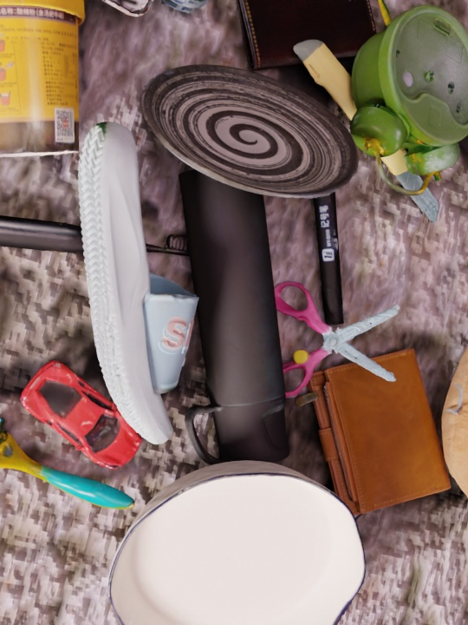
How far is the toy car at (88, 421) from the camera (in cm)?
64.7
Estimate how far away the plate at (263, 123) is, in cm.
63.0
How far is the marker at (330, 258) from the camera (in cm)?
70.3
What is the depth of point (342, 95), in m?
0.696
